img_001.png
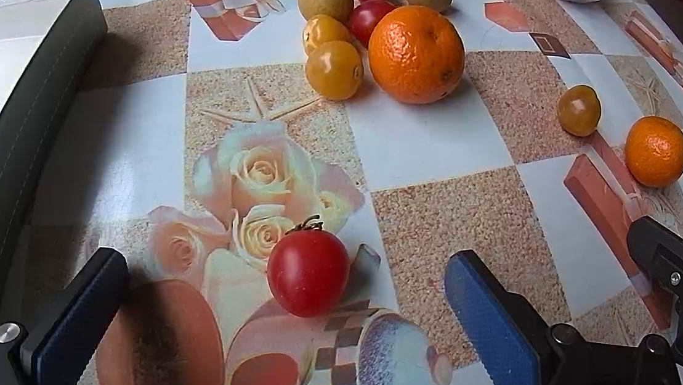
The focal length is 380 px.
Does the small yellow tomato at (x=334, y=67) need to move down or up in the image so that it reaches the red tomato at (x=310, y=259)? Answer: down
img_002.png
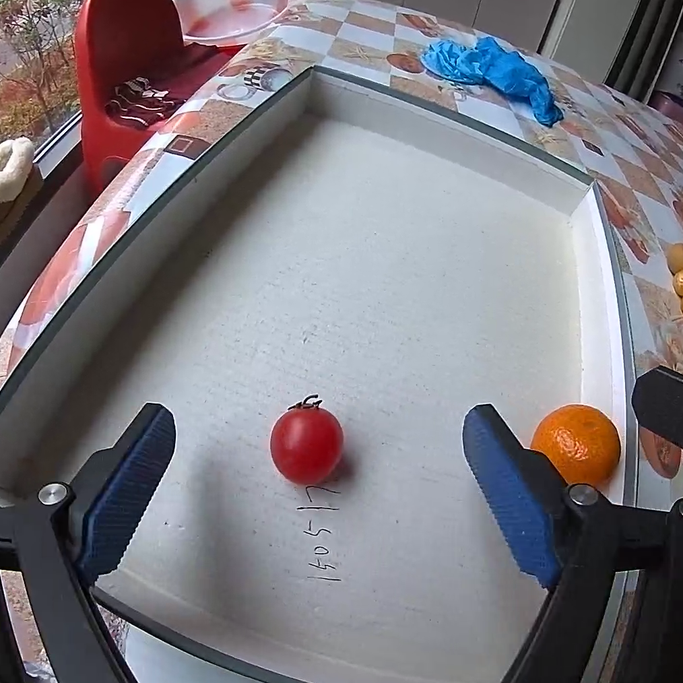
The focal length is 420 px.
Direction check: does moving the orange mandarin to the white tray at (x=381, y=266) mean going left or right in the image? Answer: left
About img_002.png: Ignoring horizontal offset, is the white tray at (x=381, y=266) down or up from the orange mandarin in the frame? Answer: up
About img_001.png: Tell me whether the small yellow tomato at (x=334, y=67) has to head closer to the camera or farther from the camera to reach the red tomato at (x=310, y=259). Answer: closer
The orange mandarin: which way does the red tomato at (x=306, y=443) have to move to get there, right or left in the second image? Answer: right
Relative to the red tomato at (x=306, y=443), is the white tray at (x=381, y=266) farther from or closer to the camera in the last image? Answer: farther
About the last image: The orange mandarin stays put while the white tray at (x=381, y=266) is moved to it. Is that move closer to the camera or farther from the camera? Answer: closer
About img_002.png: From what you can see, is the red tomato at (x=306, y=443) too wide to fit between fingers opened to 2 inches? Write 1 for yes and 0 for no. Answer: 0
